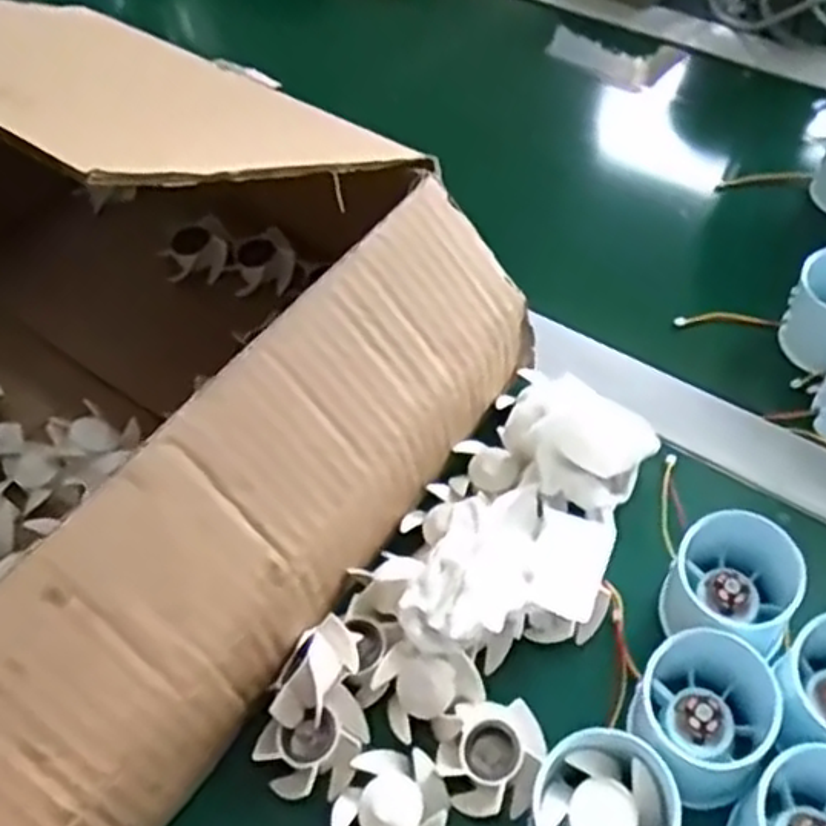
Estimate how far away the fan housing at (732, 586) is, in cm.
39.8
